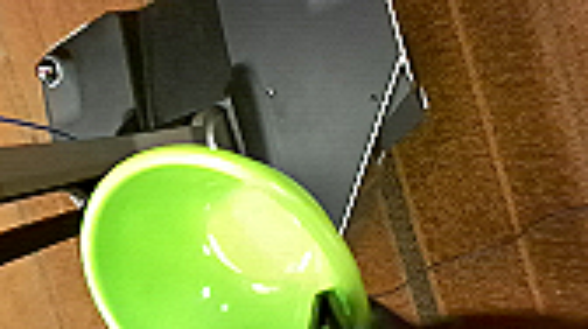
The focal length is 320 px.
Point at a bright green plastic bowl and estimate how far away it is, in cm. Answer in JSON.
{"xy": [215, 250], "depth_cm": 16.5}
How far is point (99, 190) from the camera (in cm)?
13.2
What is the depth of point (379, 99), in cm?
38.3
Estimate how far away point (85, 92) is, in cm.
54.8
